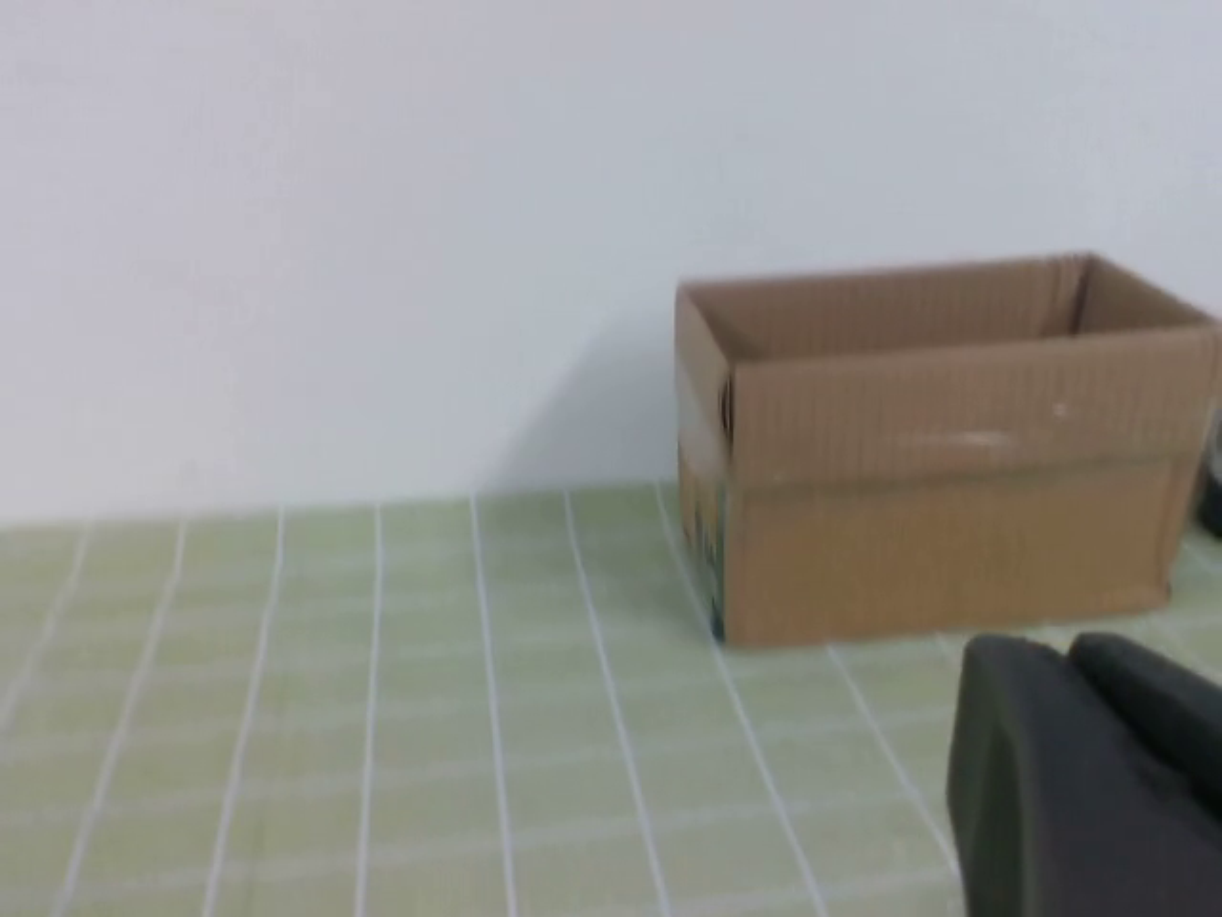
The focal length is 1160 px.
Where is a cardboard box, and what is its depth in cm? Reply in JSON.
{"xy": [961, 444], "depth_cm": 45.1}
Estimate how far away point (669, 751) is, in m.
0.442
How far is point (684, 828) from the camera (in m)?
0.406
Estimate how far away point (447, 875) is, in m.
0.391
